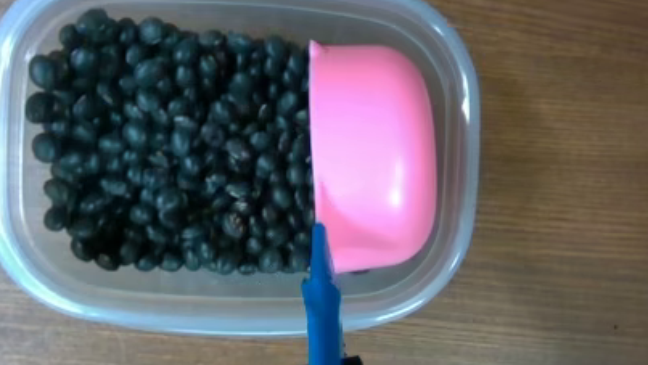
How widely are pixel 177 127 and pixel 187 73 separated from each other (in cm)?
2.0

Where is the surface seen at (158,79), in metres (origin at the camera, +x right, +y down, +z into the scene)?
(-0.060, -0.037, 0.193)

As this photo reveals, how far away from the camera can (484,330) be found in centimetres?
25.0

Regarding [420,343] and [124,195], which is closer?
[124,195]

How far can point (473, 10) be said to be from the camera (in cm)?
25.2

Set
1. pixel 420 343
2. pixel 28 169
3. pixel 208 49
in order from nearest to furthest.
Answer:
pixel 28 169 < pixel 208 49 < pixel 420 343

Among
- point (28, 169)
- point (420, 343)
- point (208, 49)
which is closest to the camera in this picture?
point (28, 169)

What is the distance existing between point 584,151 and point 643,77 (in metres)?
0.049

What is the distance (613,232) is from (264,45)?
19.2 centimetres

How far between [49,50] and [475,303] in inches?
8.12

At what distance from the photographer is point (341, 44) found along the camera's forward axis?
7.91 inches

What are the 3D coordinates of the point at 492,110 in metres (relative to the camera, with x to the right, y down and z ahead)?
(0.082, -0.035, 0.252)

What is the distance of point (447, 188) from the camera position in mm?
181

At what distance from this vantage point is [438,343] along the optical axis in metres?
0.248

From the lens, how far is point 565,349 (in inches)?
9.94

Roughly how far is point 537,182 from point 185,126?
0.167m

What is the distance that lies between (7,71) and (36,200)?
0.042 metres

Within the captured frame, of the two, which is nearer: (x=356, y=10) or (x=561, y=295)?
(x=356, y=10)

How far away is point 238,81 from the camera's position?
20.4 cm

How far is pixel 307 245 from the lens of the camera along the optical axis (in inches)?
8.31

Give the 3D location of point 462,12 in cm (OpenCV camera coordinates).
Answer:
(6.6, -8.1, 25.1)

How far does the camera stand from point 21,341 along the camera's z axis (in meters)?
0.233

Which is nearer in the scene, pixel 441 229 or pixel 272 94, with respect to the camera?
pixel 441 229
